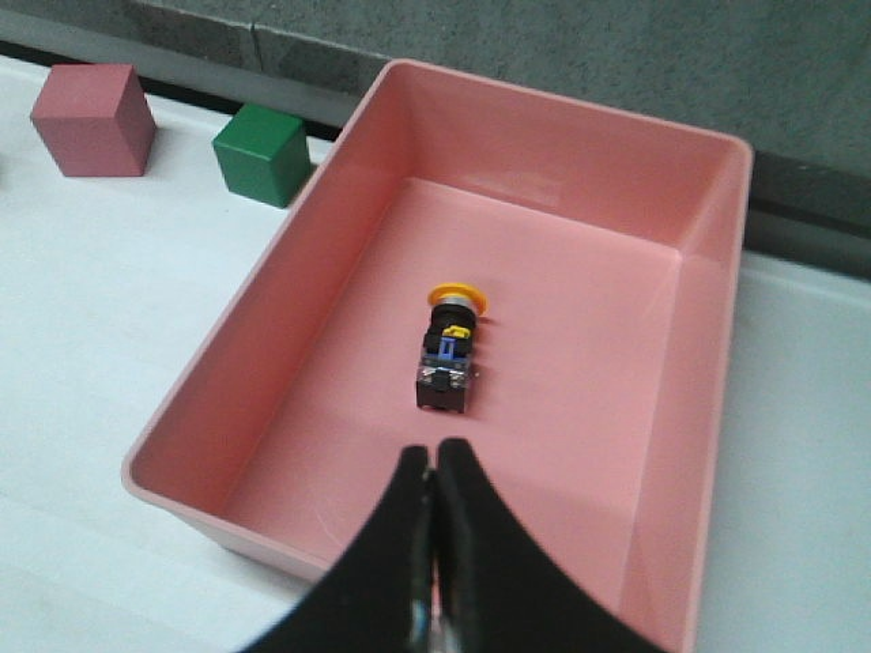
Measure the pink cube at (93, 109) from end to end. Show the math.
Actual size ≈ 8.2 cm
Edges: (93, 64), (93, 176)
Size in pixels = 176 − 64 = 112 px
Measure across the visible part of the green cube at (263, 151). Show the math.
Actual size ≈ 6.5 cm
Edges: (249, 196), (276, 111)
Size in pixels = √((276 − 249)² + (196 − 111)²) = 89 px
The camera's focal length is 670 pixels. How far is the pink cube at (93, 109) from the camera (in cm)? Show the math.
Depth = focal length × actual size ÷ size in pixels = 670 × 8.2 ÷ 112 = 49.1 cm
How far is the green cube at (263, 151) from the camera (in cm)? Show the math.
Depth = focal length × actual size ÷ size in pixels = 670 × 6.5 ÷ 89 = 48.9 cm
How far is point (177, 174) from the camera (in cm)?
52.7
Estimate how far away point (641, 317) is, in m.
0.454
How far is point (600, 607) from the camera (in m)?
0.068
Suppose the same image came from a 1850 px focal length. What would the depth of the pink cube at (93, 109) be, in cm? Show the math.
Depth = focal length × actual size ÷ size in pixels = 1850 × 8.2 ÷ 112 = 135.4 cm
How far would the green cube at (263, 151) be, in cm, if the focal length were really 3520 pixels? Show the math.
Depth = focal length × actual size ÷ size in pixels = 3520 × 6.5 ÷ 89 = 257.1 cm
